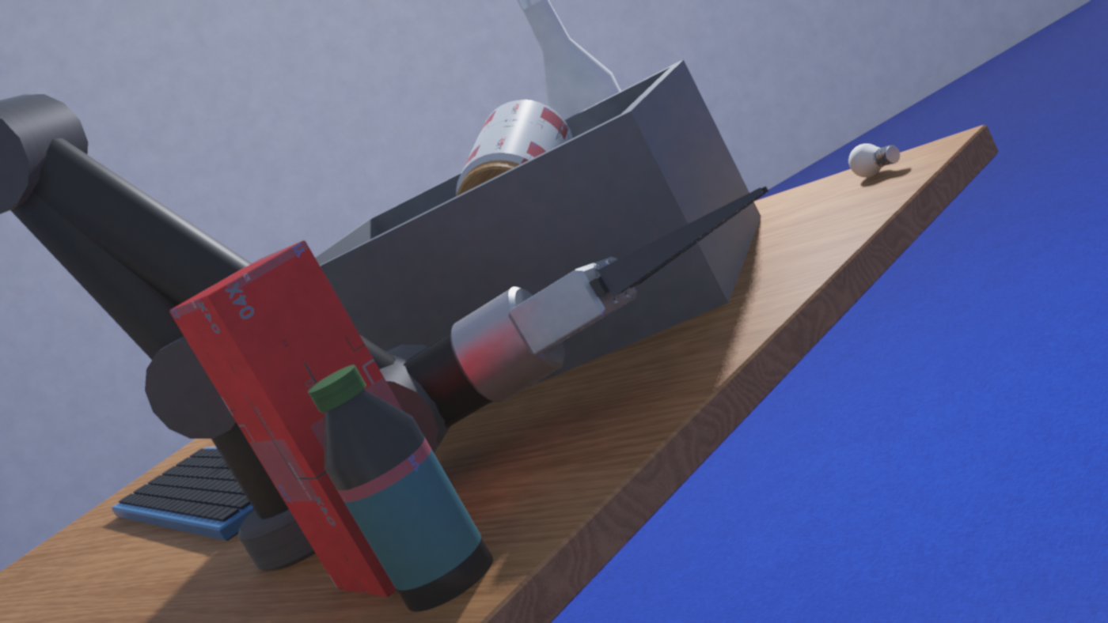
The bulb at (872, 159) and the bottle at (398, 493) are 62.2 centimetres apart.
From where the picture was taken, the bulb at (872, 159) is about 114.0 centimetres away.
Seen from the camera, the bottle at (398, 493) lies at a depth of 70.1 centimetres.
